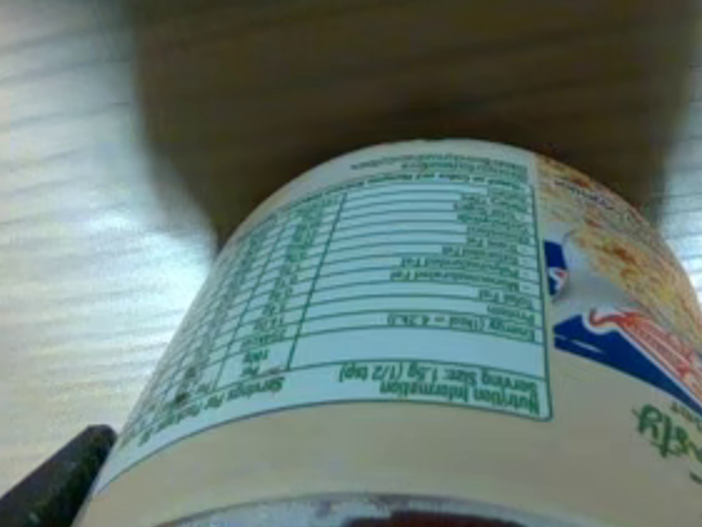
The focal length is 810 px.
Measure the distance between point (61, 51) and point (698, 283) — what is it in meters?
0.092

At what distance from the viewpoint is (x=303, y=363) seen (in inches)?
2.62

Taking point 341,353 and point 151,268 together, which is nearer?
point 341,353

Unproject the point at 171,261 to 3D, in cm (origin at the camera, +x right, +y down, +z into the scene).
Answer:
(-2.5, -0.1, 11.8)

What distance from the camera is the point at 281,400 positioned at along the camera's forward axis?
0.064 m

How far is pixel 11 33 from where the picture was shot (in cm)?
9.3

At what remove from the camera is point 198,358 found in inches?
2.98

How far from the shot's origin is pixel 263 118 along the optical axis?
0.329 ft

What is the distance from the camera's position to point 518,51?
0.302 ft

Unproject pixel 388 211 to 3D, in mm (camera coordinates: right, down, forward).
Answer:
(4, -5, 80)

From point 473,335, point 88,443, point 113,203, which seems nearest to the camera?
point 473,335

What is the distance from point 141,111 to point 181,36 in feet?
0.040

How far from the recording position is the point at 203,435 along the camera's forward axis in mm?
65

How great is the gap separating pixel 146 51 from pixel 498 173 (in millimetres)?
43

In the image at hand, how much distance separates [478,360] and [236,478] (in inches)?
0.79

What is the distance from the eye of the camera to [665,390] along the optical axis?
67 mm

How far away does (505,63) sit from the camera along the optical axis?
9.3cm

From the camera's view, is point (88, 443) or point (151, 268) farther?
point (151, 268)

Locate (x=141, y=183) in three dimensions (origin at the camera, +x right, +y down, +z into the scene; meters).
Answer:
(-0.027, -0.011, 0.108)

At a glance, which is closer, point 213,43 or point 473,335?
point 473,335

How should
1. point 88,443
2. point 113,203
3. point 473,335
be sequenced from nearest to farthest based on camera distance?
1. point 473,335
2. point 88,443
3. point 113,203

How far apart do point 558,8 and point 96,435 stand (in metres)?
0.068
